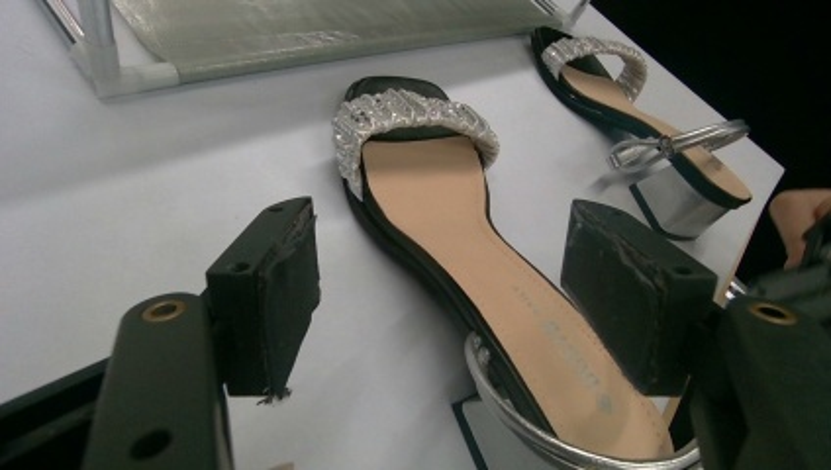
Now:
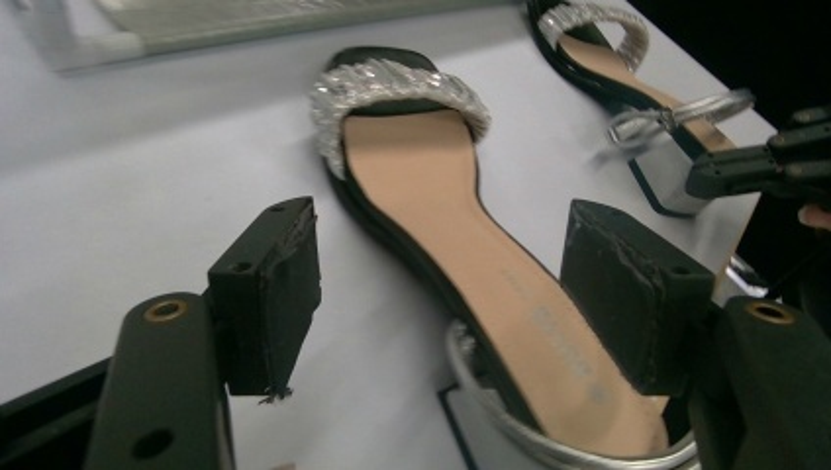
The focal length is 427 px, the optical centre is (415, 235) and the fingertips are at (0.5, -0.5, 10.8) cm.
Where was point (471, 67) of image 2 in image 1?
[479, 96]
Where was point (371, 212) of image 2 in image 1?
[388, 231]
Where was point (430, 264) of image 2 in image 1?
[445, 280]
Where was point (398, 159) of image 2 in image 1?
[414, 182]
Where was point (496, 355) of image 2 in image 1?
[510, 366]
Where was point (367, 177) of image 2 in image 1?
[384, 198]
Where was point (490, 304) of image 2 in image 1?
[503, 319]
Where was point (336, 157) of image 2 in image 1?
[355, 179]
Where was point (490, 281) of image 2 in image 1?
[503, 297]
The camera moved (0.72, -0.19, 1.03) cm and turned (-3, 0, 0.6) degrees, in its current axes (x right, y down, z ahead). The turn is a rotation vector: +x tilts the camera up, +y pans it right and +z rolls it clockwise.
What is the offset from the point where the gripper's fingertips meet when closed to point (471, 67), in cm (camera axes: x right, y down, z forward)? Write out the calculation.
Same point in image 1: (479, 96)
Lens distortion: small
With the camera's turn undone = (479, 96) rotated by (3, 0, -0.6) degrees = (479, 70)
Disparity in x = 479 - 471 = 8 px, too small to triangulate
Estimated depth: about 31.0 cm
Right of the camera = (x - centre x) * depth / focal length = (471 - 415) * 31.0 / 427 = 4.1 cm
Down from the camera = (y - centre y) * depth / focal length = (67 - 235) * 31.0 / 427 = -12.2 cm
Offset = (right, down, depth) - fingertips = (4.1, -12.2, 31.0) - (0.5, -0.5, 10.8) = (3.6, -11.7, 20.2) cm
If I closed now, would that point be between the fingertips? no
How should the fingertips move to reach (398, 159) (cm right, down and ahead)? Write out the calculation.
Same point in image 1: (414, 182)
Lens distortion: small
With the camera's turn undone = (414, 182) rotated by (3, 0, -0.6) degrees = (413, 159)
Disparity in x = 413 - 398 = 15 px
Pixels from centre = 413 - 415 = -2 px
Depth = (focal length * move right - pixels from centre * move ahead) / disparity = (427 * 0.72 - (-2) * 1.03) / 15 = (307.44 - (-2.06)) / 15 = 309.5 / 15 = 20.6 cm
Right of the camera = (x - centre x) * depth / focal length = (398 - 415) * 20.6 / 427 = -0.8 cm
Down from the camera = (y - centre y) * depth / focal length = (159 - 235) * 20.6 / 427 = -3.7 cm
Offset = (right, down, depth) - fingertips = (-0.8, -3.7, 20.6) - (0.5, -0.5, 10.8) = (-1.3, -3.2, 9.8) cm
If I closed now, would that point be between the fingertips? no
